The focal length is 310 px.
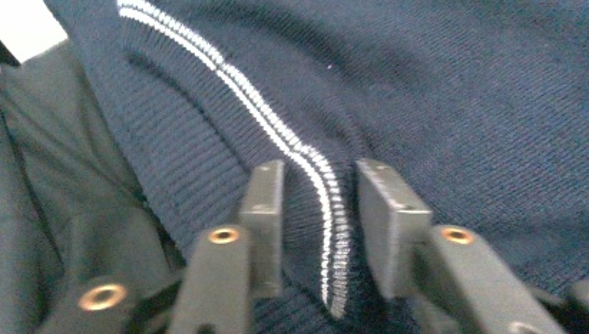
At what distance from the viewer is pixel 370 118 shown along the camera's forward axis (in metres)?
0.126

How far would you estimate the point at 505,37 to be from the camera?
14.0cm

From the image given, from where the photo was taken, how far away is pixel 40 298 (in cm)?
19.0

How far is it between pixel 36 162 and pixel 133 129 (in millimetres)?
173

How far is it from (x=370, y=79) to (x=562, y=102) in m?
0.074

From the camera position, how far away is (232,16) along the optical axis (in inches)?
5.40

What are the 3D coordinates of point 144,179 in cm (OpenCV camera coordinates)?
(-6.3, 0.5, 12.9)

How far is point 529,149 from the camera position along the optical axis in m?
0.111

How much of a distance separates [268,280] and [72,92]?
28.4 centimetres

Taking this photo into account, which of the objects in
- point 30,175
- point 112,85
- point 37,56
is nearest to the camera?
point 112,85

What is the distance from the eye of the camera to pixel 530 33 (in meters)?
0.141

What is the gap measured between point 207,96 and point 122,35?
66mm

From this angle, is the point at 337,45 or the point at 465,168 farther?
the point at 337,45

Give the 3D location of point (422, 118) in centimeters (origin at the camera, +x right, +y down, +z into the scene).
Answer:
(5.1, -1.9, 12.4)

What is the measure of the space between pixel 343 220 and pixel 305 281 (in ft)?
0.072

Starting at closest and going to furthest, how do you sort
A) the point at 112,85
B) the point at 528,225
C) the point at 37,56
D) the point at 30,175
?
1. the point at 528,225
2. the point at 112,85
3. the point at 30,175
4. the point at 37,56

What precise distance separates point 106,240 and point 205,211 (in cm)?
17.2

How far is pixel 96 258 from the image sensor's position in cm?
22.1

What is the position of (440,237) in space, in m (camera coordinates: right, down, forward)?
(0.032, 0.015, 0.068)

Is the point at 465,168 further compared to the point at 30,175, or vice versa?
the point at 30,175

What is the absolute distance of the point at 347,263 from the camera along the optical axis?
0.094 m

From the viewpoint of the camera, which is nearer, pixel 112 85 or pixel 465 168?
pixel 465 168

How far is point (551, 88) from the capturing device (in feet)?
0.412
